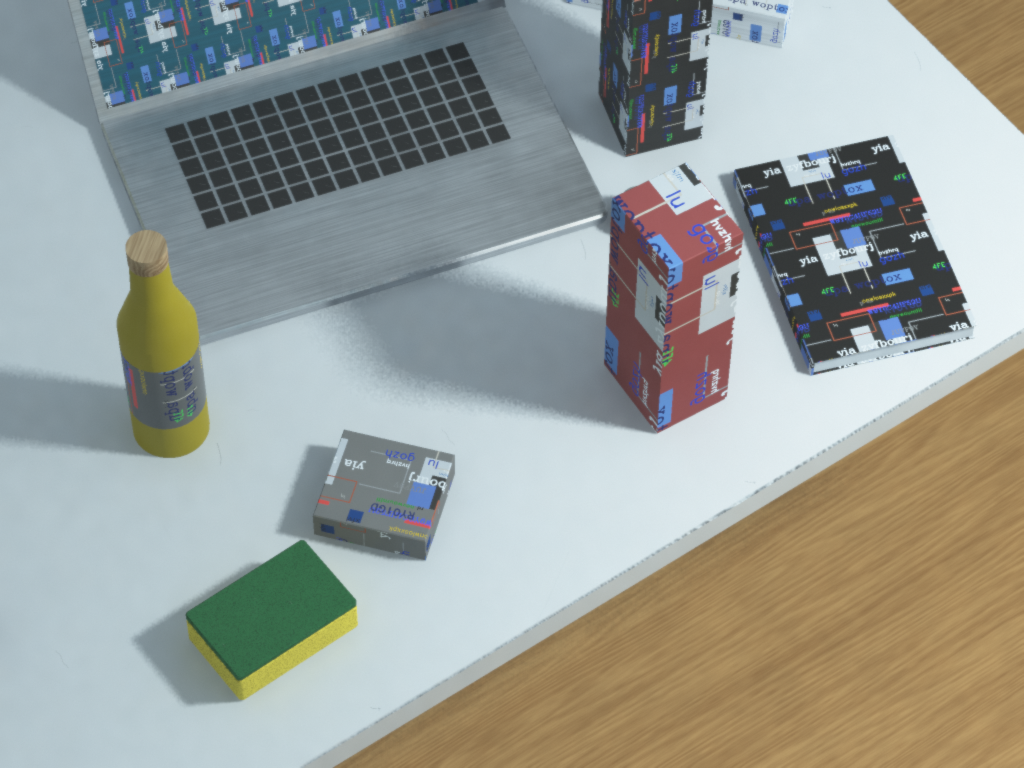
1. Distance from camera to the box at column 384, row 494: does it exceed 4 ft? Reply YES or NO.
YES
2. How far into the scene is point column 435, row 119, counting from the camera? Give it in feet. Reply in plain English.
The camera sees point column 435, row 119 at a depth of 9.1 ft.
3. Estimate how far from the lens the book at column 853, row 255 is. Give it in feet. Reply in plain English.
In camera coordinates, the book at column 853, row 255 has a depth of 8.8 ft.
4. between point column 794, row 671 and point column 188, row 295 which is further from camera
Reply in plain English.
Seen from the camera, of point column 794, row 671 and point column 188, row 295 the further one is point column 794, row 671.
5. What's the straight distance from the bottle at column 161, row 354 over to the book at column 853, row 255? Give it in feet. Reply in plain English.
As the crow flies, the bottle at column 161, row 354 to the book at column 853, row 255 is 1.9 ft.
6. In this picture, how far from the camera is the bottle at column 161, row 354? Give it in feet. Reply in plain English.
From the lens, the bottle at column 161, row 354 is about 8.1 ft away.
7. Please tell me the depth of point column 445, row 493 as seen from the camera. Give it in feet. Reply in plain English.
Along the camera's viewing axis, point column 445, row 493 is 8.4 ft out.
